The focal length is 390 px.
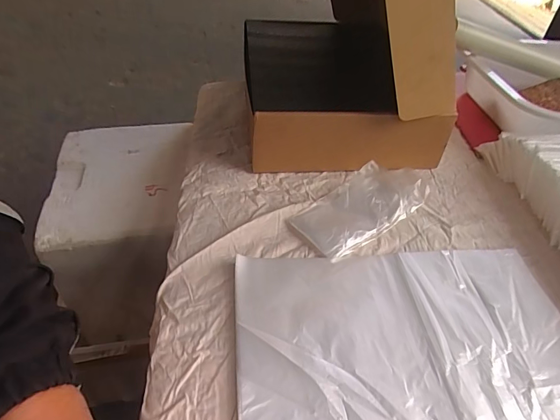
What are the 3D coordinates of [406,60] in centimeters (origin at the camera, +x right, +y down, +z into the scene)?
(13.9, -16.5, 43.4)

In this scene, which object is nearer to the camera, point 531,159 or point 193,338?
point 193,338

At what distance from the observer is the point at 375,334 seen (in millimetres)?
354

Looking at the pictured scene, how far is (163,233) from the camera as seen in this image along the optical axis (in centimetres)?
62.8

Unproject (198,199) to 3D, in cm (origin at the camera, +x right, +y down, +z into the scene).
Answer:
(-10.1, -1.3, 48.6)

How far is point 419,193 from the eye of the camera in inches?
18.62

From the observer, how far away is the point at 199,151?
0.568 metres

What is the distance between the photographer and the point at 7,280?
240 mm

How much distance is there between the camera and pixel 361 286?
39.1cm

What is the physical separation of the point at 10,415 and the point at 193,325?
0.146 meters

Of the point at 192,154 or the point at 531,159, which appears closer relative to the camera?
the point at 531,159

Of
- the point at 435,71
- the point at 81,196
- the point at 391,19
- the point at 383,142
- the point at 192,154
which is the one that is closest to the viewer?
the point at 391,19

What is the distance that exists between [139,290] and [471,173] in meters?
0.586

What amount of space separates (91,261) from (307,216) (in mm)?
398

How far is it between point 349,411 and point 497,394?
0.402ft

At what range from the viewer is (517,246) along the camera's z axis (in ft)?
1.468

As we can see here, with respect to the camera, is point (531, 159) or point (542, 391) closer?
point (542, 391)

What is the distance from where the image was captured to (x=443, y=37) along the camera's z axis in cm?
43.0

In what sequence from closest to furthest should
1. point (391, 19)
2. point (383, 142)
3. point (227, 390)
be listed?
point (227, 390), point (391, 19), point (383, 142)

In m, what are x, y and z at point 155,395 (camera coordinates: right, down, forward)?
(-0.101, 0.151, 0.320)

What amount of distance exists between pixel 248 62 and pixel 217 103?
0.336ft

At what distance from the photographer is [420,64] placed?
0.442 metres

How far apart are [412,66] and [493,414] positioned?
0.347 metres
